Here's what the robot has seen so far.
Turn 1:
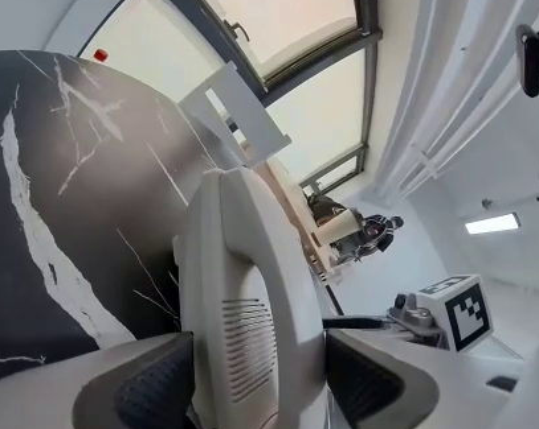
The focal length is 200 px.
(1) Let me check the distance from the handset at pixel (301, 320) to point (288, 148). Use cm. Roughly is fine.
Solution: about 196cm
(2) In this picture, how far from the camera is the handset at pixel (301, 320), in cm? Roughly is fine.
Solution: about 8cm
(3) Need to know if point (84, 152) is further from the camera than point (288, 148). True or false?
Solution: false
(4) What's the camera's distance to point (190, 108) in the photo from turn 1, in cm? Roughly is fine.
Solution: about 64cm
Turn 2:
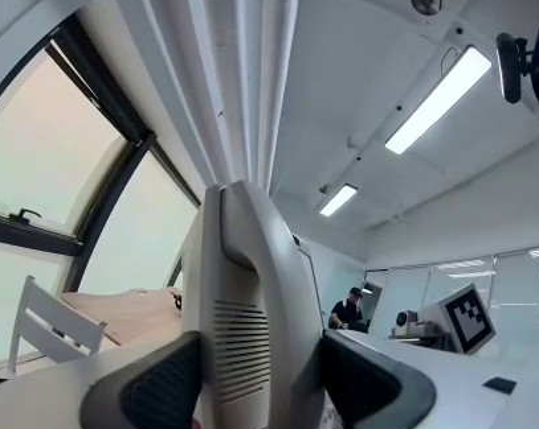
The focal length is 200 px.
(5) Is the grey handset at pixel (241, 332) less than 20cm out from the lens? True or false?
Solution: true
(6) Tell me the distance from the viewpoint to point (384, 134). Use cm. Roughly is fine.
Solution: about 237cm
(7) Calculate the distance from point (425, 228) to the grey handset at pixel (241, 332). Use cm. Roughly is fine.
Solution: about 416cm
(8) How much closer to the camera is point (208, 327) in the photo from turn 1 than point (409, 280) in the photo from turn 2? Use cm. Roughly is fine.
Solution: 308cm
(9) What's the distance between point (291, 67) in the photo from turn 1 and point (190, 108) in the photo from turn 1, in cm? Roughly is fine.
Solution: about 81cm
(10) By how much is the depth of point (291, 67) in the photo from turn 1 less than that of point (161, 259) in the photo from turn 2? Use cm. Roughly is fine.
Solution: 99cm
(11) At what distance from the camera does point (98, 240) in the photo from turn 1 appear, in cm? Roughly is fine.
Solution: about 10cm
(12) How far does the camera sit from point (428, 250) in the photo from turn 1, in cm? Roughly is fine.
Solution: about 355cm
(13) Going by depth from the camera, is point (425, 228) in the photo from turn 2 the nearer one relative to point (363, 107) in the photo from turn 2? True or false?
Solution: false
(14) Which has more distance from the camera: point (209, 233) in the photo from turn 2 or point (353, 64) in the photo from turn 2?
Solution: point (353, 64) in the photo from turn 2
